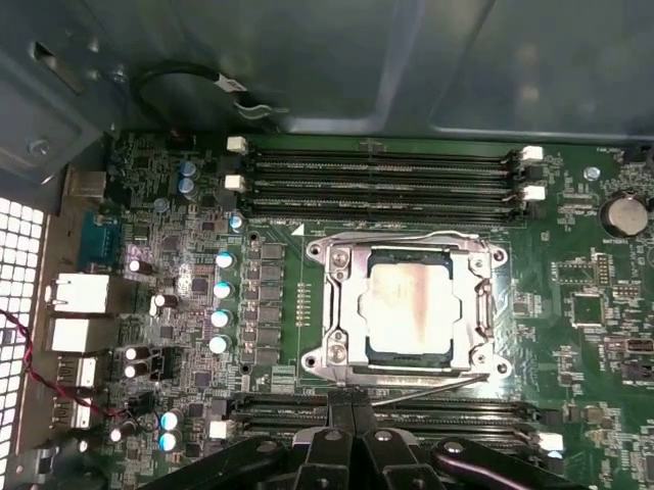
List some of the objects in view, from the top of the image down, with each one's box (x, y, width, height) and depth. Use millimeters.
- black cable: [130, 61, 128, 77]; 164 mm
- green computer motherboard: [80, 134, 574, 356]; 205 mm
- cylindrical capacitor: [180, 160, 18, 20]; 207 mm
- cylindrical capacitor: [178, 178, 20, 22]; 205 mm
- cylindrical capacitor: [229, 213, 15, 20]; 202 mm
- cylindrical capacitor: [216, 252, 20, 18]; 199 mm
- cylindrical capacitor: [128, 259, 26, 17]; 196 mm
- cylindrical capacitor: [214, 281, 20, 18]; 197 mm
- cylindrical capacitor: [154, 294, 25, 14]; 193 mm
- cylindrical capacitor: [211, 309, 20, 19]; 194 mm
- cylindrical capacitor: [208, 335, 23, 20]; 192 mm
- cylindrical capacitor: [125, 346, 26, 15]; 191 mm
- cylindrical capacitor: [124, 362, 26, 17]; 187 mm
- cylindrical capacitor: [160, 408, 23, 24]; 187 mm
- cylindrical capacitor: [109, 421, 28, 22]; 188 mm
- cylindrical capacitor: [159, 430, 23, 22]; 185 mm

